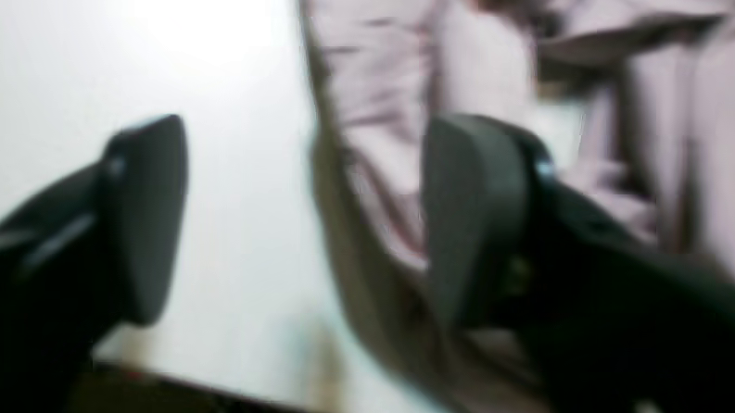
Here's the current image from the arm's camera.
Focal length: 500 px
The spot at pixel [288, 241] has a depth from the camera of 17.6 centimetres.
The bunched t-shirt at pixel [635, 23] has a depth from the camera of 22.9 centimetres.
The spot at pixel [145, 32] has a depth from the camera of 16.2 centimetres.
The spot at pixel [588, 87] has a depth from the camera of 23.9 centimetres.
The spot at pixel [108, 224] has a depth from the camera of 7.4 centimetres.
